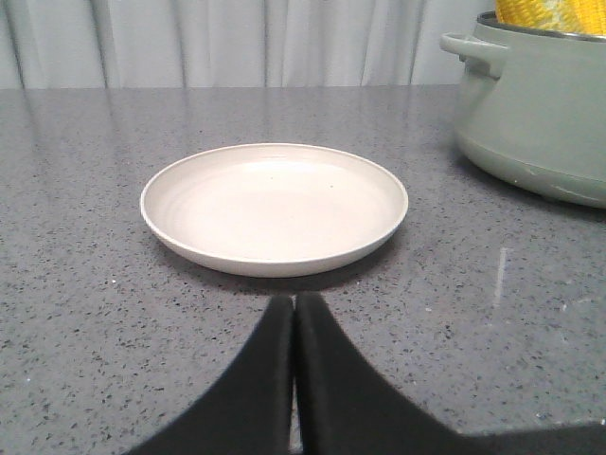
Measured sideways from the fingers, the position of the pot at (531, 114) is nineteen centimetres to the right.
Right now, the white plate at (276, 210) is twenty-five centimetres from the gripper tips.
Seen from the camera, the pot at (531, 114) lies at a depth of thirty-six centimetres.
